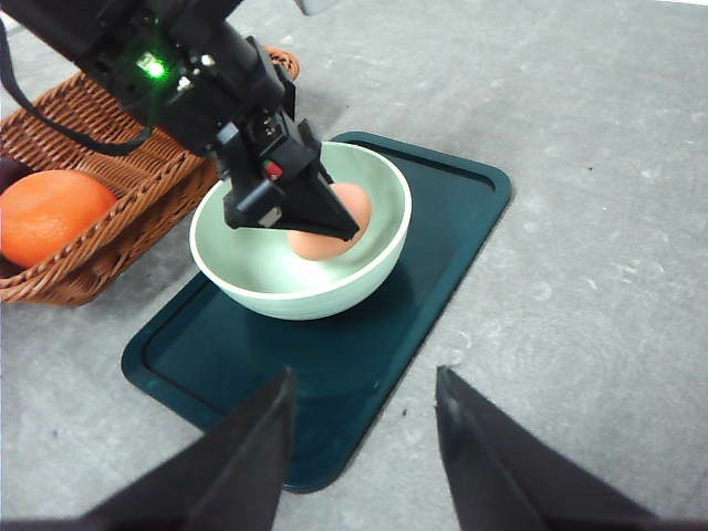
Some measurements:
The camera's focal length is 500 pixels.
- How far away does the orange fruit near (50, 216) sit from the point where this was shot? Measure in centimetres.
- 32.1 centimetres
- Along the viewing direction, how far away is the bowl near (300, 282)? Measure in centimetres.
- 33.8 centimetres
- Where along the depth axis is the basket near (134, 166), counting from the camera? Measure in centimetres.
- 44.4 centimetres
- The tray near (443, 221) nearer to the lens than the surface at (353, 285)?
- no
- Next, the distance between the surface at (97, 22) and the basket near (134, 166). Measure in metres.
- 0.263 metres
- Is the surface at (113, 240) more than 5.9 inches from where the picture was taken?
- yes
